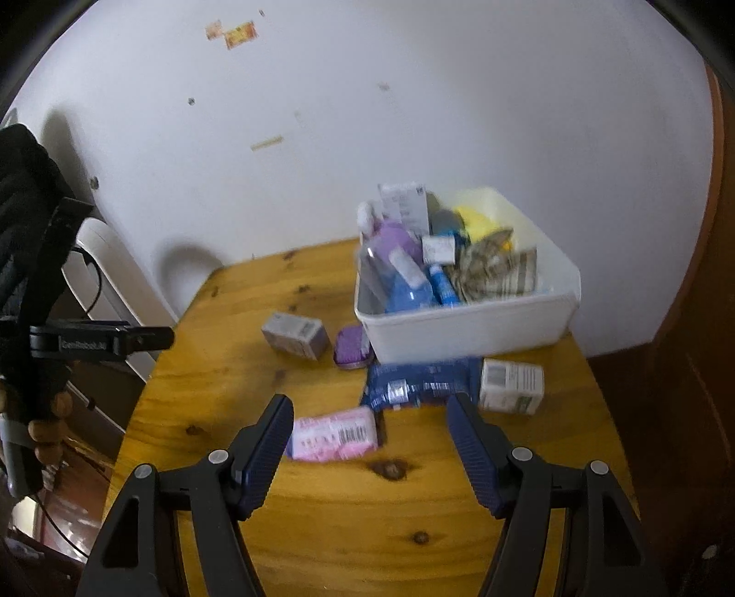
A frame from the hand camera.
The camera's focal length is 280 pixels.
The extra depth of the wooden table at pixel (x=220, y=368) over the white bin at pixel (x=463, y=329) is 11 cm.
The extra depth of the point at (x=423, y=345) over the small white box at pixel (x=511, y=386) is 5 cm.
The extra depth of the purple case at pixel (x=351, y=352) over the blue packet at pixel (x=413, y=384) is 7 cm.
The distance between the lens and the pink box at pixel (x=335, y=434) is 25 cm.
In camera coordinates, the grey-white box at pixel (x=297, y=341) has a depth of 35 cm.
Along the camera's viewing axis, the point at (x=472, y=155) is 44 cm out.
The Euclidean distance from the blue packet at pixel (x=413, y=384) to the small white box at pixel (x=511, y=386) measures 9 cm.
The camera sees the point at (x=446, y=276) at a depth of 34 cm.
